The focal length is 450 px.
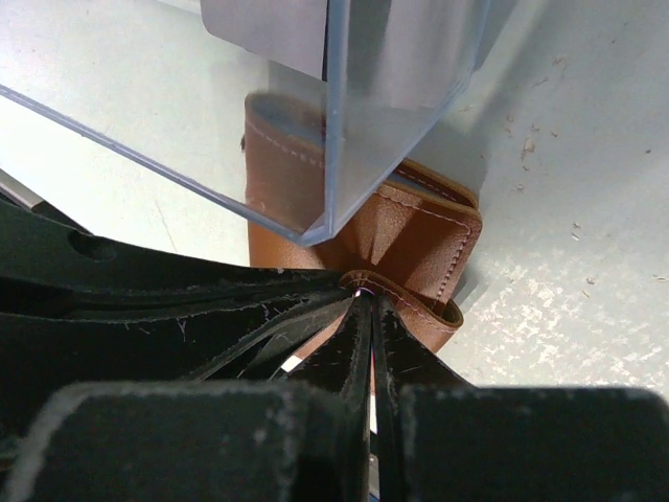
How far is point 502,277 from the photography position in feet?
0.430

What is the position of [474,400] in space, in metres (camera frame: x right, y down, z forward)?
(0.011, 0.011, 0.033)

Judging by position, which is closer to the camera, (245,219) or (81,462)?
(81,462)

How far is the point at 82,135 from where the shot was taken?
216mm

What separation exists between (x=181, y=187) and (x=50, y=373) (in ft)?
0.462

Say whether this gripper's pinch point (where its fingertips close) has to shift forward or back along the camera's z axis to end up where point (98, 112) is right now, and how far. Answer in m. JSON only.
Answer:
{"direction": "forward", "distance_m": 0.047}

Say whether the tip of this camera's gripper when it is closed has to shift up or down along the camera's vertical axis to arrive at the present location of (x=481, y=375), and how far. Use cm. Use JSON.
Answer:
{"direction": "down", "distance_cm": 3.0}

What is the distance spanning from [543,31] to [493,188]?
3.9 cm

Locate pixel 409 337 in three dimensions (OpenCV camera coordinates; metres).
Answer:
(0.018, 0.020, 0.104)

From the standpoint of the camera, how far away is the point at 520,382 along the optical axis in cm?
15.6

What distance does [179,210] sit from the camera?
0.693 ft

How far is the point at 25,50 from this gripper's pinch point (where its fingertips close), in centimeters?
18.0

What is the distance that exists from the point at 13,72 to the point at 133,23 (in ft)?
0.335

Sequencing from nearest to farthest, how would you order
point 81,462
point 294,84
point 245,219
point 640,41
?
point 81,462
point 640,41
point 294,84
point 245,219

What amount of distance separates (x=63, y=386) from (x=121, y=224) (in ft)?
0.675

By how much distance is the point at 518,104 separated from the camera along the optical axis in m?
0.098

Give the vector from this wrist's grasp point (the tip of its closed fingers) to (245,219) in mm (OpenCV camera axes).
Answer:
(-48, -30, 33)

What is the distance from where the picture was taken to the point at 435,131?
4.48 inches

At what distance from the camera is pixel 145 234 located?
0.247 m

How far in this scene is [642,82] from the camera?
0.269 ft

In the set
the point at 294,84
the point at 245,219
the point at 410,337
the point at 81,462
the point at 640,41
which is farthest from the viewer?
the point at 245,219

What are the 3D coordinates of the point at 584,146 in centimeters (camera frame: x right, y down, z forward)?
(5.6, -2.3, 9.5)

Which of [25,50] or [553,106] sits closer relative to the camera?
[553,106]

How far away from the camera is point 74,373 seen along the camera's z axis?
71 mm

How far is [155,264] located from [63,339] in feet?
0.102

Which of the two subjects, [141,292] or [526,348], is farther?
[526,348]
